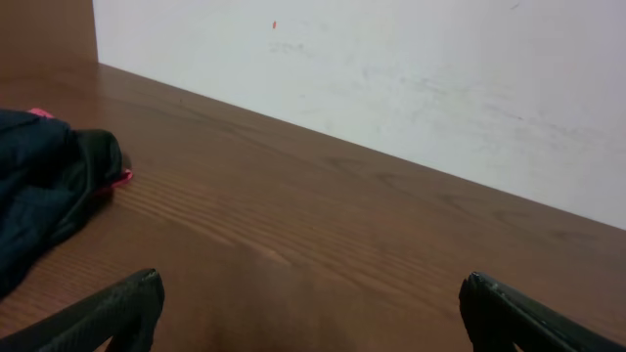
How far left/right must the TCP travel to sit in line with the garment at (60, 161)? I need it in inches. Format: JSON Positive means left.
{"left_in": 9.5}
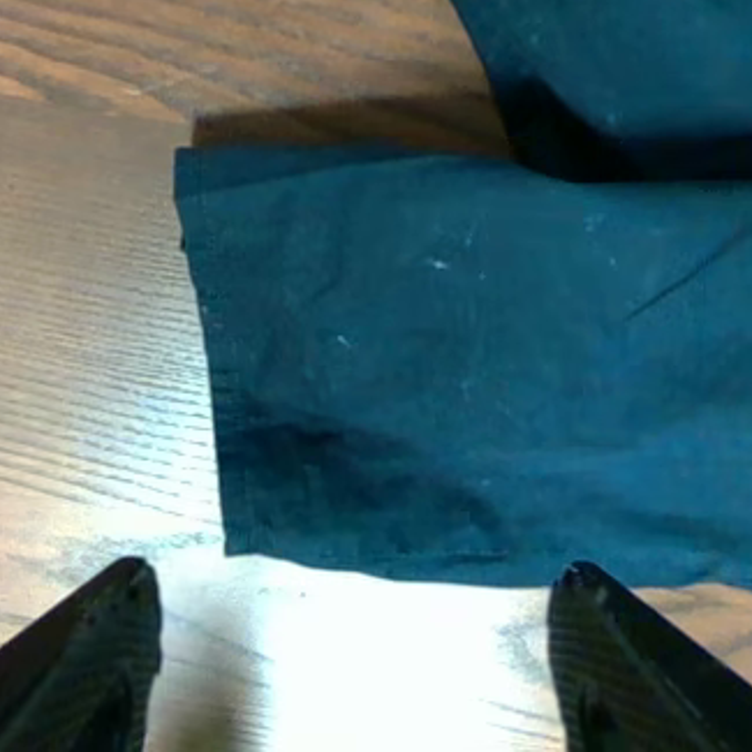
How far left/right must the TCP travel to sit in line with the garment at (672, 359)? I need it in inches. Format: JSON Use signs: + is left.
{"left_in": -4.8}
